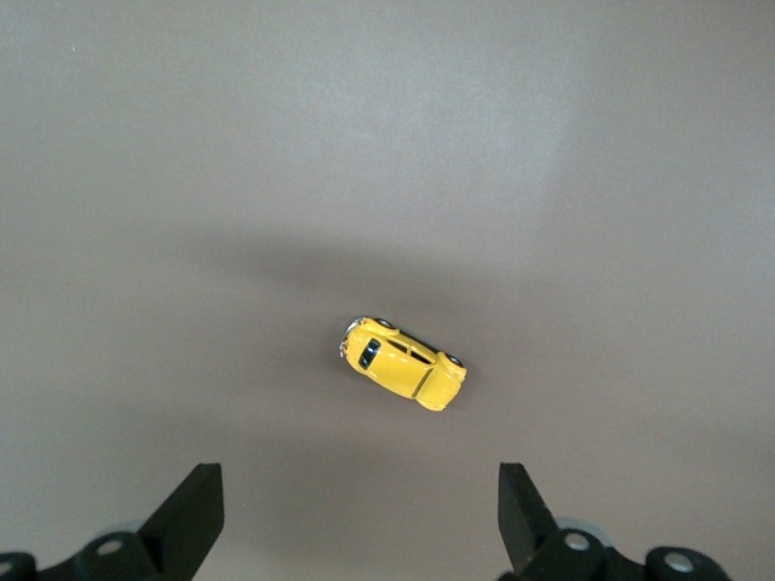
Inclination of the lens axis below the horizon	77 deg
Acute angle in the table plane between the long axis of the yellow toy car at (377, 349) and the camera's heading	58 deg
